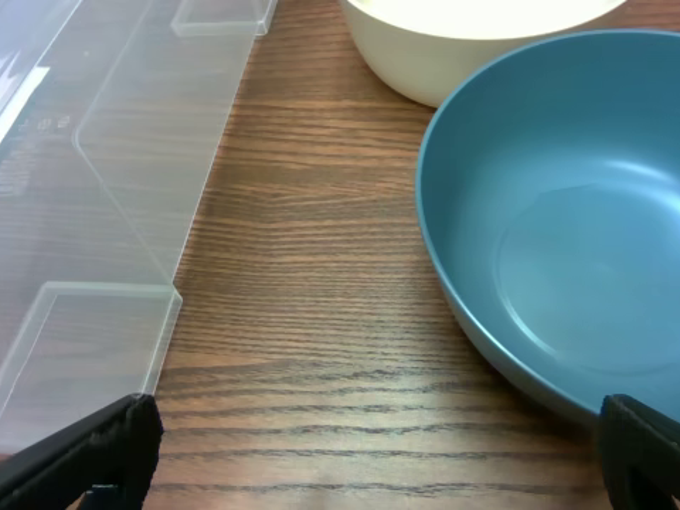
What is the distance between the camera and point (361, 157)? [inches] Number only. 9.8
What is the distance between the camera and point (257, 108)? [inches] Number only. 11.0
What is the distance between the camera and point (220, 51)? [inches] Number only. 10.1
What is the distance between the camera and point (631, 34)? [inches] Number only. 7.1
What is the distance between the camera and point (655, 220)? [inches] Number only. 8.0
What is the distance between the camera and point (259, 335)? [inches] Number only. 8.0
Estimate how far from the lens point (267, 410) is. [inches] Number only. 7.4
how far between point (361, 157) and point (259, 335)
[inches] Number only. 4.3
